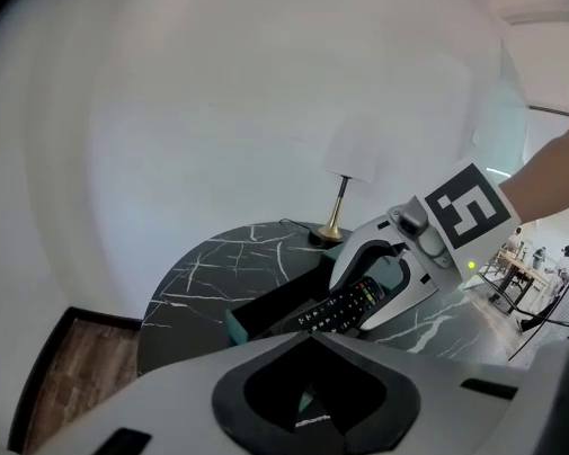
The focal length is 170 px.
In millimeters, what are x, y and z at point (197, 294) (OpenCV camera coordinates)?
(-148, 109, 261)

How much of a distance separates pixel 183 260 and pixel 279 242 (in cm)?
25.0

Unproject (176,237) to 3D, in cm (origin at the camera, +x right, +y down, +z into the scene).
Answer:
(-42.0, 2.9, 61.7)

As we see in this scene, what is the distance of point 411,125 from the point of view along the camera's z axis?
0.561 m

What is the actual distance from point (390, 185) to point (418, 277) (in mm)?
663

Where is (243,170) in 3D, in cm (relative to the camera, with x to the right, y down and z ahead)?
(-13.8, -19.3, 57.0)

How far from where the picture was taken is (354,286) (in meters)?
0.199

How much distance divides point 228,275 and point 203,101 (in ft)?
1.748

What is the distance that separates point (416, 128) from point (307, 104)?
49.4cm

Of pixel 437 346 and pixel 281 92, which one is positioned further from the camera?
pixel 281 92

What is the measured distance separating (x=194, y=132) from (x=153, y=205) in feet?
0.975

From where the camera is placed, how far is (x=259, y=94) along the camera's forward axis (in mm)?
481

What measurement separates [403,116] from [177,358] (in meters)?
0.959

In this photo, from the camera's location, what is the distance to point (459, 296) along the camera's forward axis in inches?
12.33

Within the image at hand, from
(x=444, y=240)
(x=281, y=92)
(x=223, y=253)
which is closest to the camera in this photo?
(x=444, y=240)

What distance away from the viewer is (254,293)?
285 mm

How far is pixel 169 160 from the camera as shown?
1.699 ft

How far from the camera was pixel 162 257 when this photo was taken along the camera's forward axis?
63.7 centimetres

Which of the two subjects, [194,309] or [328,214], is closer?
[194,309]

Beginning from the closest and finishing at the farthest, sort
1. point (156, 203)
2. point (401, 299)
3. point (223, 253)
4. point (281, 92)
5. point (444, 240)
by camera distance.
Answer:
point (444, 240)
point (401, 299)
point (223, 253)
point (281, 92)
point (156, 203)

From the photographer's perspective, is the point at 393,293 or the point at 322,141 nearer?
the point at 393,293

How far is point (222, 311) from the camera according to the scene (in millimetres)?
238

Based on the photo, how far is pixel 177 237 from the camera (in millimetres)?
618
